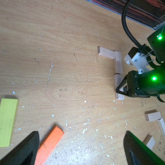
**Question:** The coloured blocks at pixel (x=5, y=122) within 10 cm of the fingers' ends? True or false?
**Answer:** False

